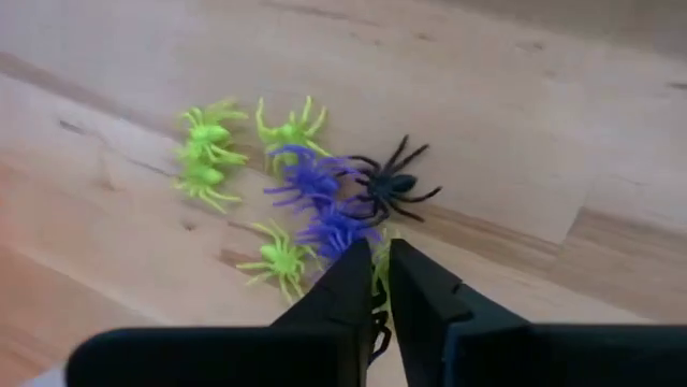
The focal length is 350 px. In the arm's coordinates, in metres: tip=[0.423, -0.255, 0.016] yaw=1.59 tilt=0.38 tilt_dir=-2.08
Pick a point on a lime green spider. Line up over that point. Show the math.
Lime green spider: at (380, 261)
Spot straight below the gripper: (394, 238)
Gap right in the picture ≈ -0.003 m
Gap up in the picture ≈ -0.007 m
Picture right, in the arm's axes = (cos(yaw), sin(yaw)) = (cos(1.59), sin(1.59)) = (-0.019, 1.000)
Picture up, in the arm's axes = (-sin(yaw), cos(yaw)) = (-1.000, -0.019)
Move = gap right × picture right + gap up × picture up = -0.003 × (-0.019, 1.000) + (-0.007) × (-1.000, -0.019) = (0.007, -0.003) m
Goal = tip + move = (0.423, -0.255) + (0.007, -0.003) = (0.430, -0.258) m
Distance to move = √(0.007² + (-0.003)²) = 0.008 m
Lined up before moving (within 0.02 m)? 0.008 < 0.02, so yes
